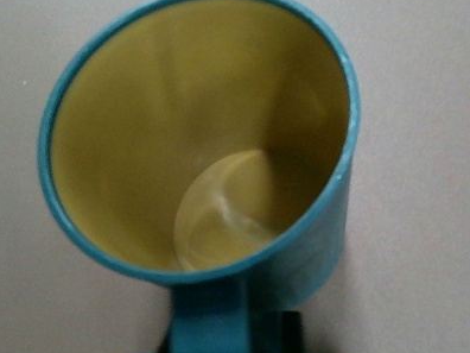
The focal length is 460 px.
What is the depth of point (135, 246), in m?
0.152
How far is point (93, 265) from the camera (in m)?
0.204
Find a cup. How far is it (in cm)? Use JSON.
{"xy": [197, 139], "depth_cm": 18.6}
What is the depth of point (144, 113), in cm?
15.1
